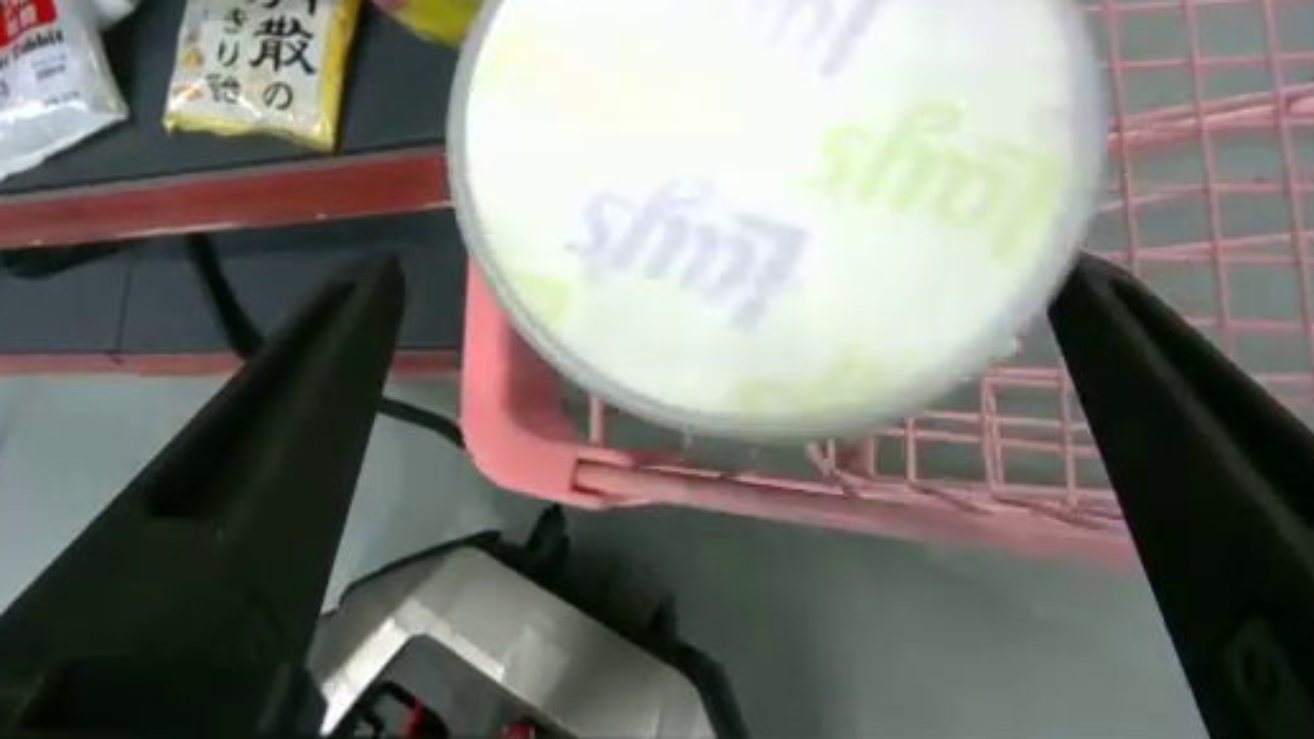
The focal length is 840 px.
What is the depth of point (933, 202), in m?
0.082
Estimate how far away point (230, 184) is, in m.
0.538
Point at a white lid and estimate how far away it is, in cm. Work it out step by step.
Pixel: (780, 136)
Endpoints: (449, 142), (1103, 142)
Size in pixels = 1103 - 449 = 654 px
Physical size ≈ 6.8 cm
Depth = focal length * physical size / size in pixels = 840 * 6.8 / 654 = 8.7 cm
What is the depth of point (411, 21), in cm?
46.4
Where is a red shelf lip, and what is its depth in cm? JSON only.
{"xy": [385, 182], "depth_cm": 51.1}
